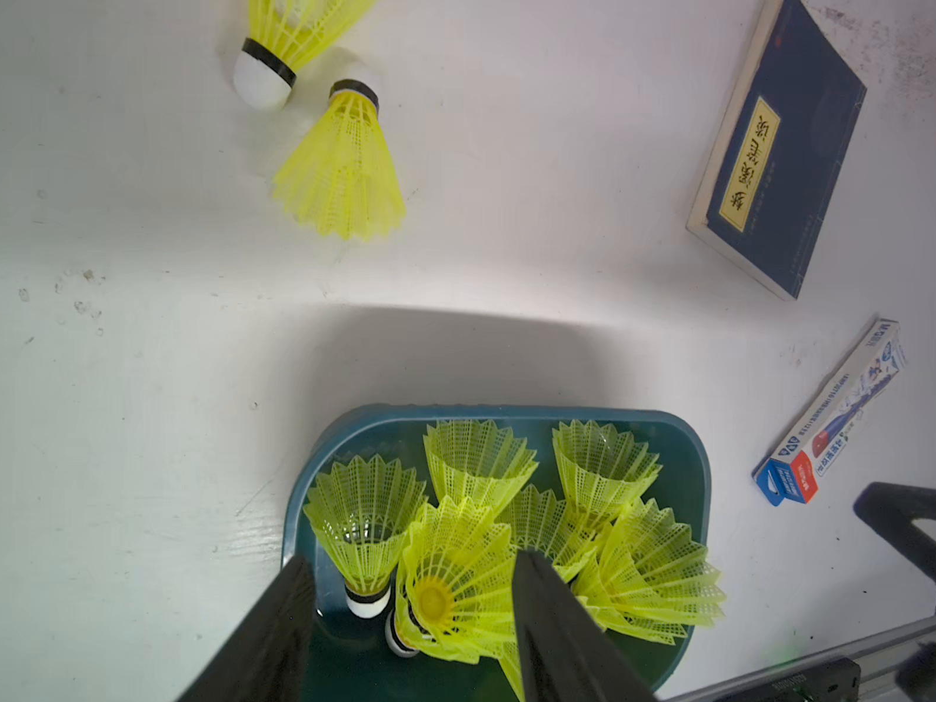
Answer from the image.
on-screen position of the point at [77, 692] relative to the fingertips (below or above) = below
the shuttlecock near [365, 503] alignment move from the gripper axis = left 0.029 m, down 0.078 m
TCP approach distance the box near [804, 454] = 0.197 m
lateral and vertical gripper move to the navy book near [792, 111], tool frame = right 0.293 m, up 0.103 m
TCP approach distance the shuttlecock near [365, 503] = 0.092 m
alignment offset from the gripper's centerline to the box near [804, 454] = right 0.326 m, down 0.138 m
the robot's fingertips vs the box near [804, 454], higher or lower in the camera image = lower
